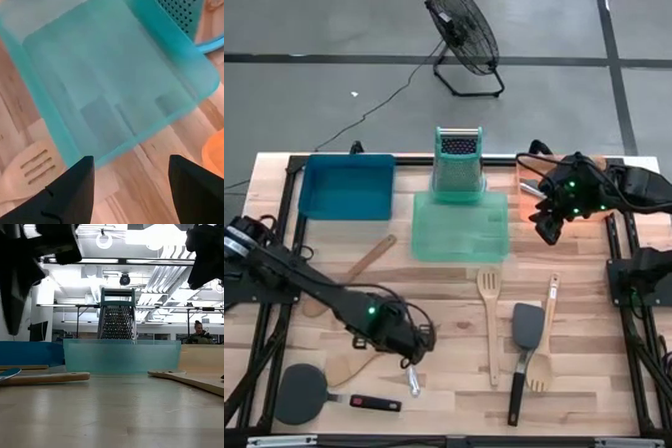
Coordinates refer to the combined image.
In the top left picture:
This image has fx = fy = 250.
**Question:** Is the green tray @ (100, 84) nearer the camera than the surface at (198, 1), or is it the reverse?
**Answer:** the surface at (198, 1)

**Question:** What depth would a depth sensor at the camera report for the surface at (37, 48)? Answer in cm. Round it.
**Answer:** 39 centimeters

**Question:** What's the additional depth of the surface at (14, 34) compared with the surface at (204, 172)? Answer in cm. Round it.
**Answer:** 30 centimeters

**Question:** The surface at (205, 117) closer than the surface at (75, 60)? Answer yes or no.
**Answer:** yes

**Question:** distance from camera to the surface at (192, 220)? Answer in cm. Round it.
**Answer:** 8 centimeters

